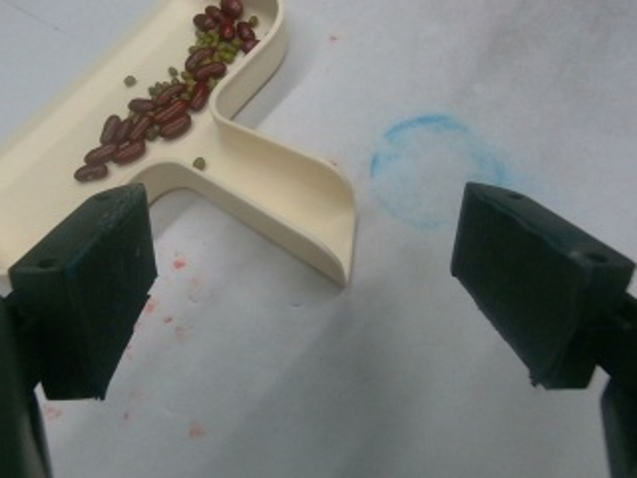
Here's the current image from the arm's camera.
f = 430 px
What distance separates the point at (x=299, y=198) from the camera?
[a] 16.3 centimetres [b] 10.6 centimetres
[a]
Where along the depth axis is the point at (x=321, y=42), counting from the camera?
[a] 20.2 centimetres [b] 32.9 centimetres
[a]
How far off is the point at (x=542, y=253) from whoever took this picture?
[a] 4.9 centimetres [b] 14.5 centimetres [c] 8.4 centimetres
[c]
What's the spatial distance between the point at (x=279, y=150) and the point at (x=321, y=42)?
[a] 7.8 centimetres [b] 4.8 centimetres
[a]
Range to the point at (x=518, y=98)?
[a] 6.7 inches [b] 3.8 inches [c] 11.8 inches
[a]
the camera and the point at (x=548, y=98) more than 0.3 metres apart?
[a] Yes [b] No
[b]
